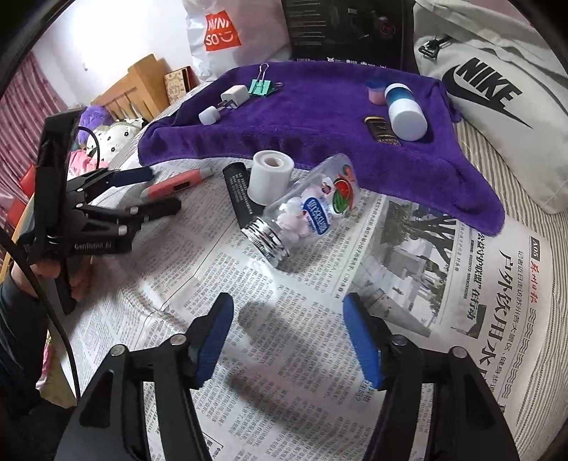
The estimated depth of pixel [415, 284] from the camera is 117 mm.
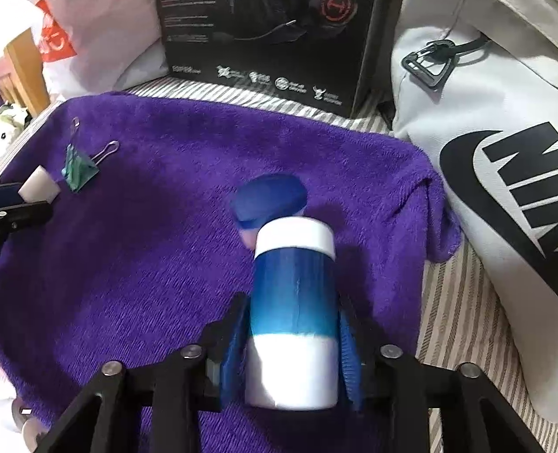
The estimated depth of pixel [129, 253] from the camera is 141 mm.
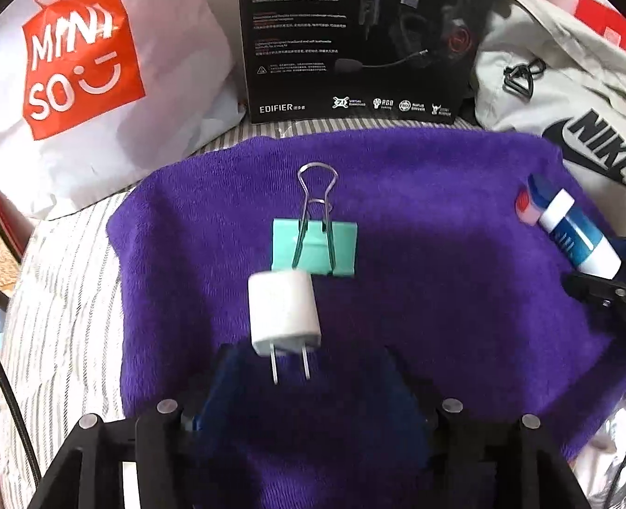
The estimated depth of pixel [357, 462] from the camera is 92 mm.
